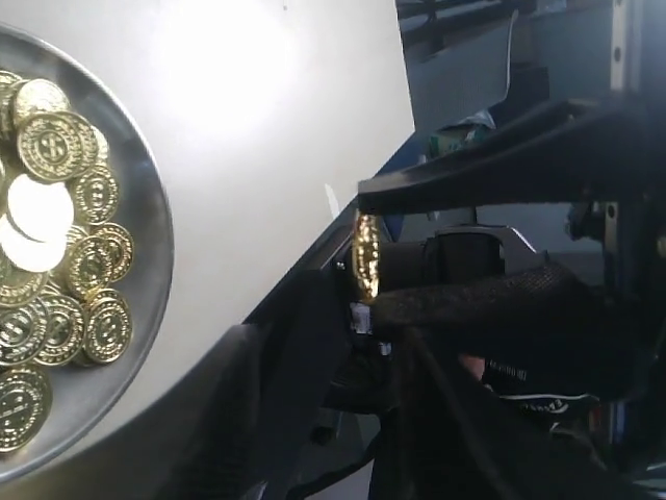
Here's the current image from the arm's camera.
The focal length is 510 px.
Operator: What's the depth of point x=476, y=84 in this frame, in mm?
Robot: 1290 mm
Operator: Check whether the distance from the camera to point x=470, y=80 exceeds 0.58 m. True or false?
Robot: true
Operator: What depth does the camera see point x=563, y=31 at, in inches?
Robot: 131.3 in
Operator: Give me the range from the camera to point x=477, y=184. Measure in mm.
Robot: 131 mm
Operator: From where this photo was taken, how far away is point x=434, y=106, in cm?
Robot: 133.6 cm
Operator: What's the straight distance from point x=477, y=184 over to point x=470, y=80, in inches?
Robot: 50.3 in
